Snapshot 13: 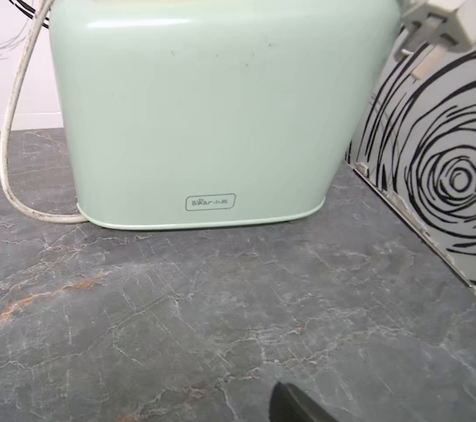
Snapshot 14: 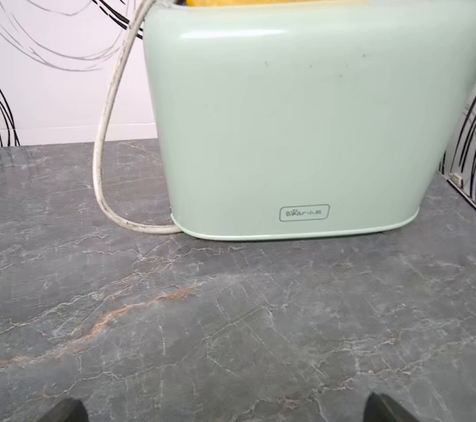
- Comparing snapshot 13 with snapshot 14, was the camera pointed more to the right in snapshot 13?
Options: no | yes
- yes
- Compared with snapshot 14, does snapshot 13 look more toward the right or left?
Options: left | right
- right
